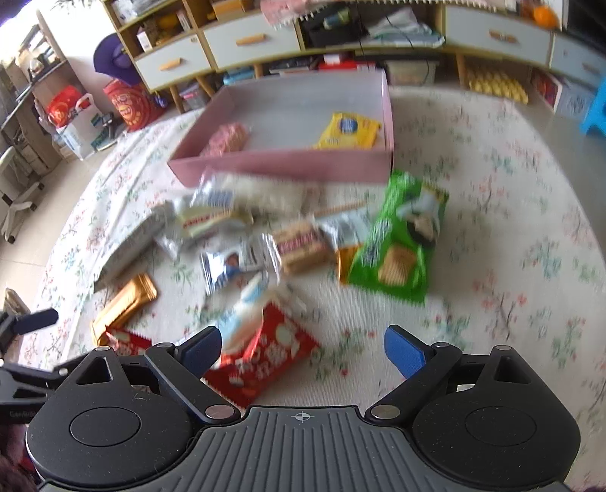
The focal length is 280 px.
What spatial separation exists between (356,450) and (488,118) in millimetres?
429

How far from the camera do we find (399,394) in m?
0.063

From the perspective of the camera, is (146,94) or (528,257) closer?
(528,257)

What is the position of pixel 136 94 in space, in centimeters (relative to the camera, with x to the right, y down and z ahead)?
(-87.9, -87.5, 110.5)

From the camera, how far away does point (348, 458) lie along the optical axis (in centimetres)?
4.3

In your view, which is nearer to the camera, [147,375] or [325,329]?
[147,375]

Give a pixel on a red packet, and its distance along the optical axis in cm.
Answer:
[273,360], 18.1 cm

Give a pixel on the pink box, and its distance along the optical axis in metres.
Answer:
[288, 167], 0.271 metres

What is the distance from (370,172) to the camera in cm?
26.0

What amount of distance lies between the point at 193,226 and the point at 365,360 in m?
0.195

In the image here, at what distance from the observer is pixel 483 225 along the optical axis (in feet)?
0.730

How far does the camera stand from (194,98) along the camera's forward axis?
3.707 ft

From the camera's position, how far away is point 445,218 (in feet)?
0.772

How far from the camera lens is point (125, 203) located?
0.351m

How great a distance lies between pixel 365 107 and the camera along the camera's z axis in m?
0.347

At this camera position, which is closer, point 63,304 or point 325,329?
point 325,329

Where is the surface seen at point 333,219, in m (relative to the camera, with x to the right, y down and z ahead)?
(0.025, -0.036, 0.240)

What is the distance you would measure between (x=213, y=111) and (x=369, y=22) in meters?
0.877

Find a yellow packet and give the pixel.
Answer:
[349,131]

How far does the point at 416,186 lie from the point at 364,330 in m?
0.118

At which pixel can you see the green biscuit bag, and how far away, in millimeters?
(398, 242), 184 millimeters
